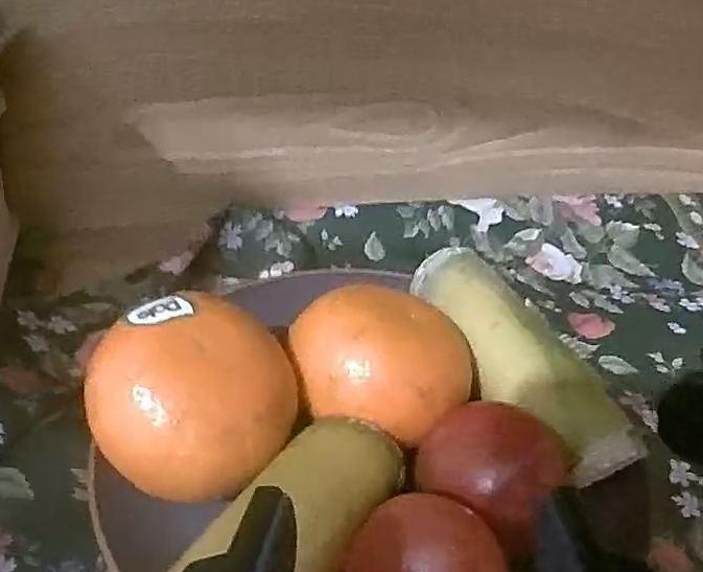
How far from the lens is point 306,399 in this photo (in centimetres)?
20.4

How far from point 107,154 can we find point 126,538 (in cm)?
22.6

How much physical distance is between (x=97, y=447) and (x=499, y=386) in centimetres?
13.9

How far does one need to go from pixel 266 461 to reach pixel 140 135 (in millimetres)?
219

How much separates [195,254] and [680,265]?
0.306m

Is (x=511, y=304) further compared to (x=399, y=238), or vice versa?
(x=399, y=238)

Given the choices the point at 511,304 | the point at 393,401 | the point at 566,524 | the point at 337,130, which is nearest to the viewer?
the point at 566,524

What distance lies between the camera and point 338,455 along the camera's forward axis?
0.180 m

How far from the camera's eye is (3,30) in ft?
0.894

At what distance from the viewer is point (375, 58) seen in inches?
13.47

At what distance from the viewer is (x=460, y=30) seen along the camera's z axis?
34.3 cm

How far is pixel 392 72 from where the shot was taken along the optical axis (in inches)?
13.79

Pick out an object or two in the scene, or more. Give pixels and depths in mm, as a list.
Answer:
- dark brown plate (136, 554): 170 mm

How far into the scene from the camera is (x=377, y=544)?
0.491 ft

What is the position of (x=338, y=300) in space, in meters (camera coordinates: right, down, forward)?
(-0.004, 0.005, 0.213)

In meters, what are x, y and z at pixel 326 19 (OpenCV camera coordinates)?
(-0.016, -0.142, 0.322)

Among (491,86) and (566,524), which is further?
(491,86)

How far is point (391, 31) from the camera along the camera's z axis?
335 mm
